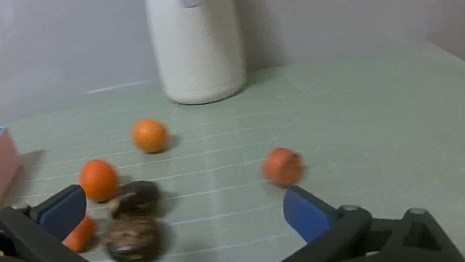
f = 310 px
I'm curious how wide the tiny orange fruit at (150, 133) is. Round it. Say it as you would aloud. four centimetres
